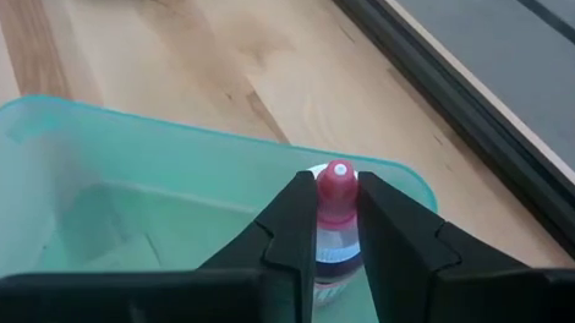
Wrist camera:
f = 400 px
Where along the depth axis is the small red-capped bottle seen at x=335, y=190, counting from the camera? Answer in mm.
102 mm
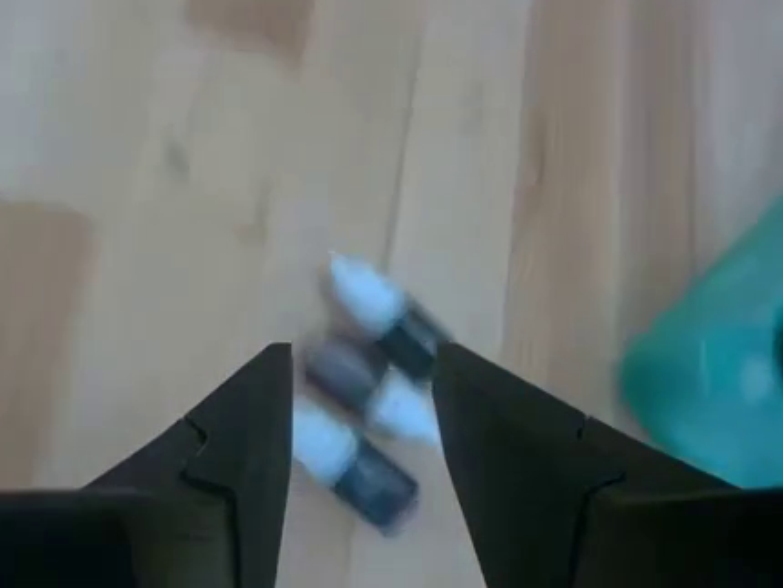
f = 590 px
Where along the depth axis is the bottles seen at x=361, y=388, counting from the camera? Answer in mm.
177 mm
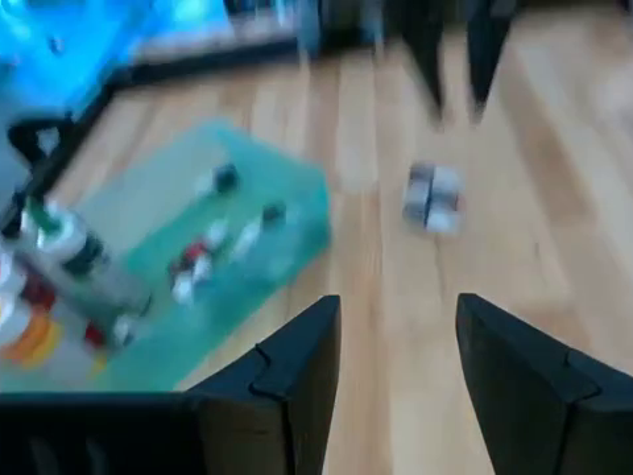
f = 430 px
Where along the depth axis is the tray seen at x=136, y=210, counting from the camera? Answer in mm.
413 mm
